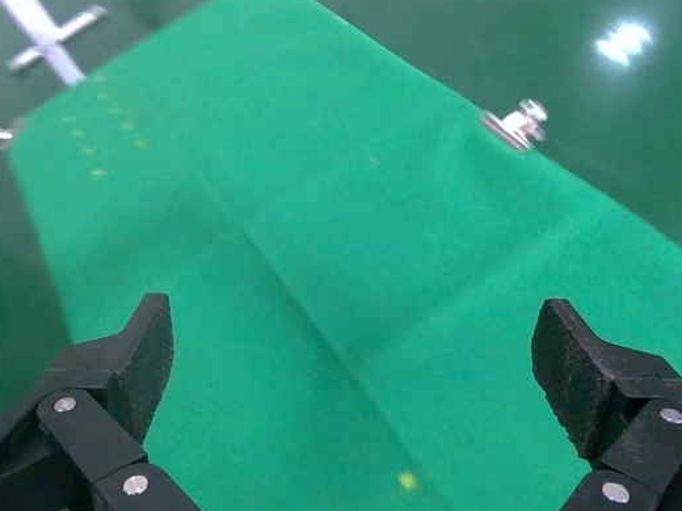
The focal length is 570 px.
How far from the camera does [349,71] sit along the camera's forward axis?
0.90 m

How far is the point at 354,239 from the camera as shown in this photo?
72.3 centimetres

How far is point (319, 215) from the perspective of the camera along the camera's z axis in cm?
76.2

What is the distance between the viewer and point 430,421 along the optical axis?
569 mm

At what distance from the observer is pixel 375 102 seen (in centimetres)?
84.0

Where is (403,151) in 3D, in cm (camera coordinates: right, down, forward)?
(8.2, -13.9, 77.4)

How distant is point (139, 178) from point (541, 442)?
28.30 inches

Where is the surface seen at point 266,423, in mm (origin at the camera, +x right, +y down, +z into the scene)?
(-83, 188, 628)

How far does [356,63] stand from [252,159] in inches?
8.74

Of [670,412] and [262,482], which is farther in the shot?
[262,482]

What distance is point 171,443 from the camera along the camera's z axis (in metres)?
0.65

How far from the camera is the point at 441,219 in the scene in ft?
2.28

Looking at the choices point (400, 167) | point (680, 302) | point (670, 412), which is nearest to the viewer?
point (670, 412)

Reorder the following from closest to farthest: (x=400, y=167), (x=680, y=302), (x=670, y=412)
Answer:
(x=670, y=412) < (x=680, y=302) < (x=400, y=167)

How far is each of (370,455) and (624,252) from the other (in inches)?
13.12

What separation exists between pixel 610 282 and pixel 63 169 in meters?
0.90

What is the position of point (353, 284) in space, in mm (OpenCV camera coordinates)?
(14, 36, 689)

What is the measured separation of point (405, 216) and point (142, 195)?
17.32 inches

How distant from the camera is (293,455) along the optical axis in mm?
598

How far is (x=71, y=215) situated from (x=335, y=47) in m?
0.51

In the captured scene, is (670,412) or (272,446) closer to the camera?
(670,412)

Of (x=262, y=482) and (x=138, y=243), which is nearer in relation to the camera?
(x=262, y=482)

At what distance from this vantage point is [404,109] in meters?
0.81
